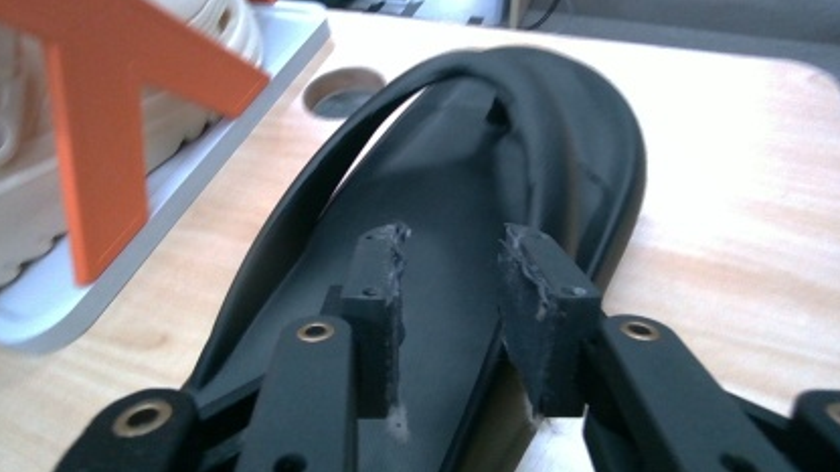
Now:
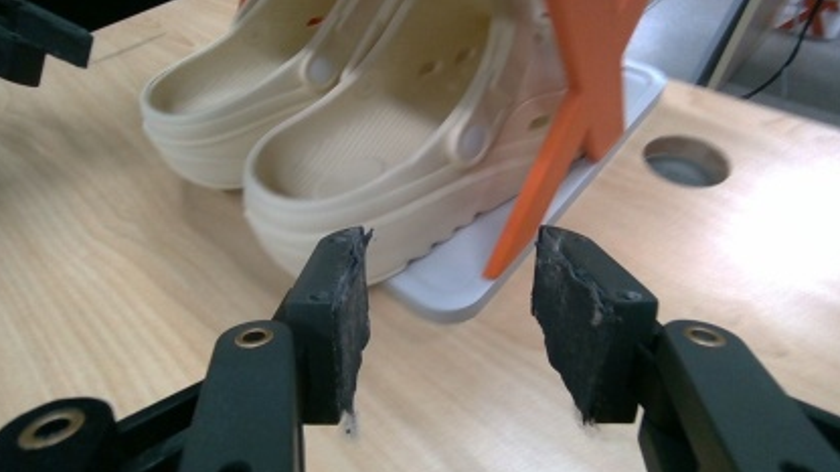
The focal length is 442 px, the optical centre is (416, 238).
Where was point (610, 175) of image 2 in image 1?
[265, 128]
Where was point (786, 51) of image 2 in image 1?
out of view
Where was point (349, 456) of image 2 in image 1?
out of view
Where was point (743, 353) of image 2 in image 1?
on the gripper
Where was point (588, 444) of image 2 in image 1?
hidden
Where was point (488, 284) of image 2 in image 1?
[85, 291]
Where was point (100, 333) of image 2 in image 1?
out of view
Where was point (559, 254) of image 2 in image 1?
on the gripper
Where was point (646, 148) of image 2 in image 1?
[310, 90]
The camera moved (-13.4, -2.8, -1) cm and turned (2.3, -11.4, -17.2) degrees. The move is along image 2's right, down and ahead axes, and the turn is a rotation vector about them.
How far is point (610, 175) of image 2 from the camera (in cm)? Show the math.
In image 1: (265, 128)
Lens distortion: small
With the camera's turn undone = (265, 128) rotated by (-2.3, 11.4, 17.2) degrees = (392, 125)
Parallax in x = 392 - 610 = -218 px
Pixels from centre = 392 - 416 = -24 px
Depth = (focal length * move right - pixels from centre * move ahead) / parallax = (442 * (-13.4) - (-24) * (-1)) / (-218) = (-5922.8 - 24) / (-218) = -5946.8 / (-218) = 27.3 cm
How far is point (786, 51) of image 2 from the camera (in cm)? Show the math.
In image 1: out of view, so can't triangulate
Depth: about 152.8 cm
